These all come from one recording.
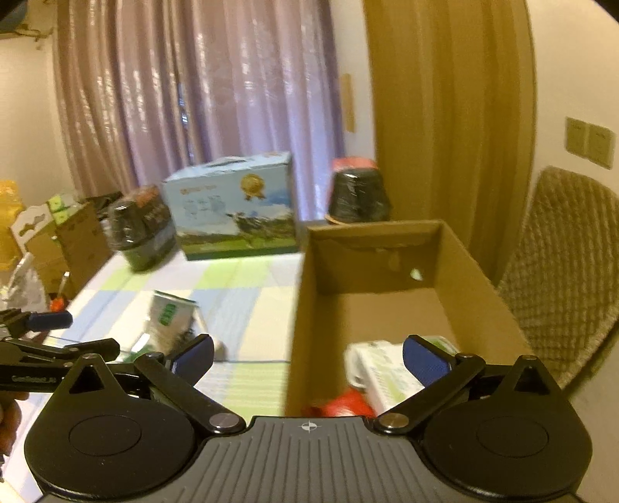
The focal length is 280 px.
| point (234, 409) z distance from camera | 33 centimeters |
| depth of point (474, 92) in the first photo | 55 centimeters |
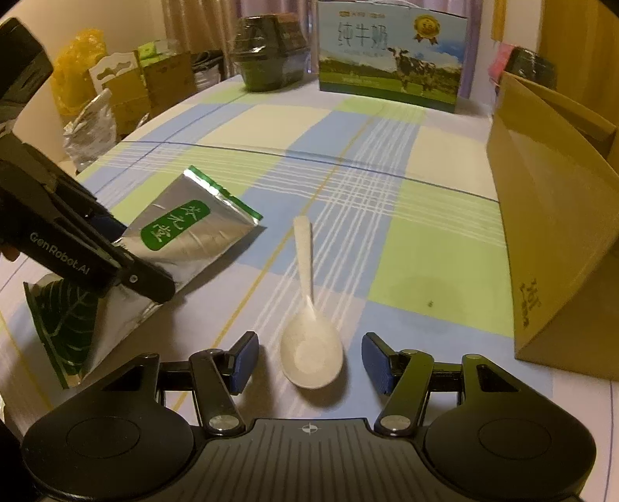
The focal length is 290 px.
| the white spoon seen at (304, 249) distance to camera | 22 centimeters |
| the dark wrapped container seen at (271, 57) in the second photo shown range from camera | 48 centimeters |
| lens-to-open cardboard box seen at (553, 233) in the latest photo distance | 13 centimeters |
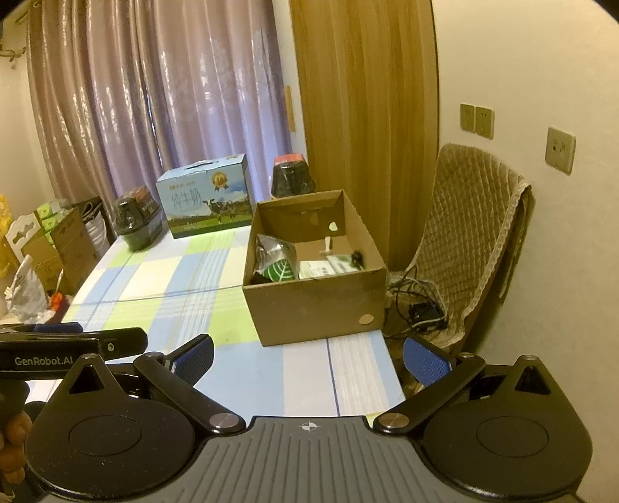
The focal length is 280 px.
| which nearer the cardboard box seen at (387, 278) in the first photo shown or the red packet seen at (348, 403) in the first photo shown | the red packet |
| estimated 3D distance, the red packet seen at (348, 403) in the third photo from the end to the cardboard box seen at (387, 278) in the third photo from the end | 25 centimeters |
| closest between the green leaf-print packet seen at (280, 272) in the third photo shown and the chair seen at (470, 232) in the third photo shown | the green leaf-print packet |
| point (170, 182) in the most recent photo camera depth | 75 centimeters |
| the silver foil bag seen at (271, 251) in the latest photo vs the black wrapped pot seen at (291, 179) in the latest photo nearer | the silver foil bag |
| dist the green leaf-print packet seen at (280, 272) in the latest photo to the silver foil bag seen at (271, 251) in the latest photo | 7 centimeters |
